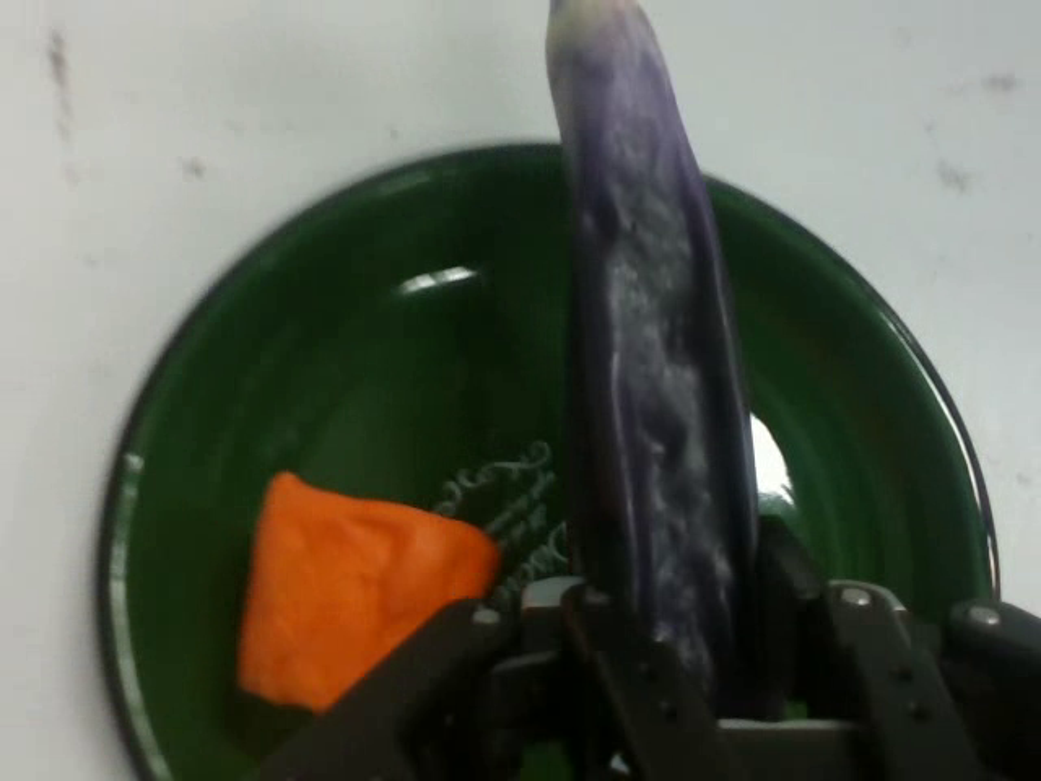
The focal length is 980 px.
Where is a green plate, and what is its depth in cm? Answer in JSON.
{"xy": [246, 440], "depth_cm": 27.1}
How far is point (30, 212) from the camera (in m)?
0.299
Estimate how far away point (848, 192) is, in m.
0.310
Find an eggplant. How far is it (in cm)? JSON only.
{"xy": [651, 407], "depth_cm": 16.5}
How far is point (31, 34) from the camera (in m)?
0.317
